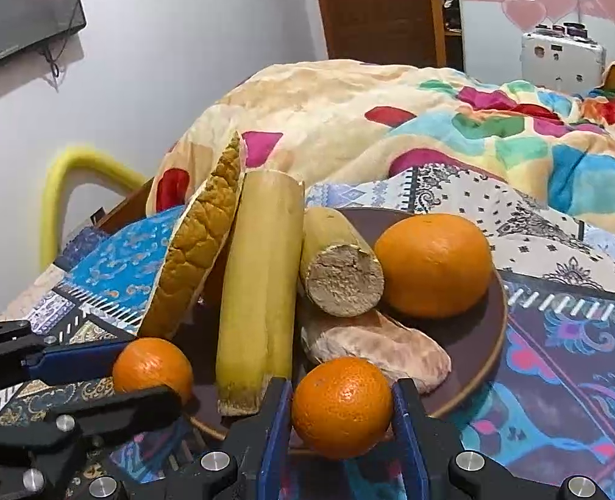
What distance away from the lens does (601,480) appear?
3.82 inches

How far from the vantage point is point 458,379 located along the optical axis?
0.462 feet

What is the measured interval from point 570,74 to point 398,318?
62.37 inches

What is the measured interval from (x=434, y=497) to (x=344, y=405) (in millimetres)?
42

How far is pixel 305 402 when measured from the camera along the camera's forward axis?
106mm

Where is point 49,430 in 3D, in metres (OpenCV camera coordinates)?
(-0.085, 0.053, 0.090)

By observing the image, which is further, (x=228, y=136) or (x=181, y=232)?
(x=228, y=136)

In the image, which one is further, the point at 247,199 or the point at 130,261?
the point at 130,261

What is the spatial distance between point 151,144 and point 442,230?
154.4cm

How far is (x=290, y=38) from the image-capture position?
89.52 inches

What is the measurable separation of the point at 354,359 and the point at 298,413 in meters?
0.025

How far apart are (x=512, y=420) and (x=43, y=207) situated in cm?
136.2

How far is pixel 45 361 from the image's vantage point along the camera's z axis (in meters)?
0.131

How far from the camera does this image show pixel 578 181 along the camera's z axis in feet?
1.268

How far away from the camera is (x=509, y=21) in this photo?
1417 mm

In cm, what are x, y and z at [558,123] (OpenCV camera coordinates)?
(50.5, -28.2, 62.5)

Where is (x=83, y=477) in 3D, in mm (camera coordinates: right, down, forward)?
(-124, 115, 148)

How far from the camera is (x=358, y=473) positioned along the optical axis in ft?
0.439

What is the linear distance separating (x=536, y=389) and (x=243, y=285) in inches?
5.64

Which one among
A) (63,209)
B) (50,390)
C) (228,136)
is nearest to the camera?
(50,390)

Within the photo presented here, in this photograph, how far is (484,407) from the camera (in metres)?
0.145

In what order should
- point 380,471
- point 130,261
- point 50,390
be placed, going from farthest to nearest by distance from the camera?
point 130,261 > point 50,390 > point 380,471

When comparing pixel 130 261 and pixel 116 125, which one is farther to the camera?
pixel 116 125
